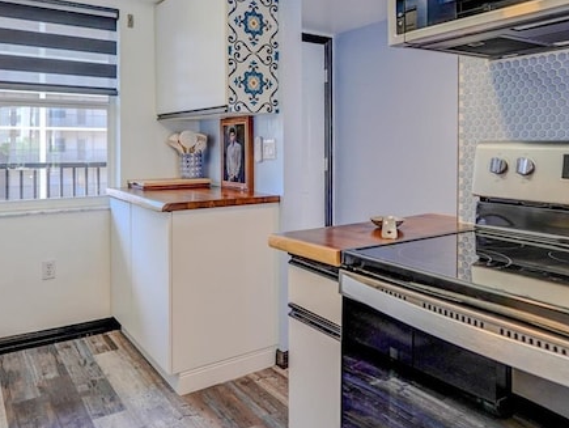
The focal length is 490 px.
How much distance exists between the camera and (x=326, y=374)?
1.38 m

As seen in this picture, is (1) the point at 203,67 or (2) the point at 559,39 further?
(1) the point at 203,67

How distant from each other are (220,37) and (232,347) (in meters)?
1.56

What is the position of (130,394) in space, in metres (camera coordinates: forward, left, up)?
(2.39, 0.74, -0.86)

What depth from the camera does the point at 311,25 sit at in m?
3.87

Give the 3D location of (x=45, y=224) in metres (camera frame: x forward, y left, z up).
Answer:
(2.92, 1.45, -0.06)

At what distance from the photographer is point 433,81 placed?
11.4ft

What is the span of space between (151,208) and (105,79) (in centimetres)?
115

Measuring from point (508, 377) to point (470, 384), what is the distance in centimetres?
9

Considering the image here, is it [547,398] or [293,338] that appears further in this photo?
[293,338]

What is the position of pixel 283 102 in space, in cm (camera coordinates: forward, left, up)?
(253, 1, 58)

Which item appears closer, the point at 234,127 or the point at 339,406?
the point at 339,406

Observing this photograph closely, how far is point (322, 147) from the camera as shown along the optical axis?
427cm

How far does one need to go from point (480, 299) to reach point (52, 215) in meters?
2.68

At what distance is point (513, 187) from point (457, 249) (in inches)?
12.6

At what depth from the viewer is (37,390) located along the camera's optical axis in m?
2.39

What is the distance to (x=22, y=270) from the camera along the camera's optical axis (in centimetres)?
287

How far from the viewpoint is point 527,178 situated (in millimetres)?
1407

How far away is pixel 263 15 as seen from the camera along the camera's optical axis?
8.12 feet

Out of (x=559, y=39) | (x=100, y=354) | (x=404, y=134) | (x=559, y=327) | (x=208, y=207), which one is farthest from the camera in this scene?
(x=404, y=134)

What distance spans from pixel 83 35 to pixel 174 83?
0.67 meters

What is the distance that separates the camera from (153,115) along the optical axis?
3222 mm

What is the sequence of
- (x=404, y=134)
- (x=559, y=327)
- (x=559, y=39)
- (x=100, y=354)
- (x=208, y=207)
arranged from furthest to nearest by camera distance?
(x=404, y=134)
(x=100, y=354)
(x=208, y=207)
(x=559, y=39)
(x=559, y=327)
